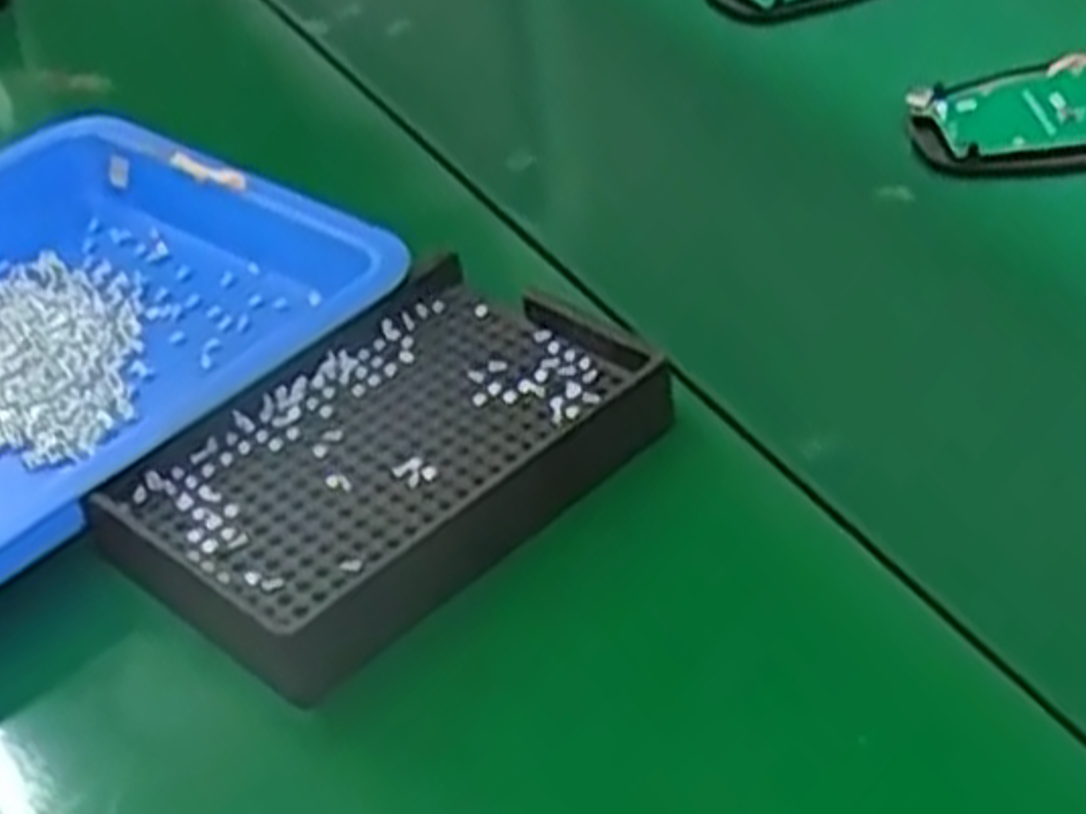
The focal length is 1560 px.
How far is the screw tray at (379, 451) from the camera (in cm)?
42.0
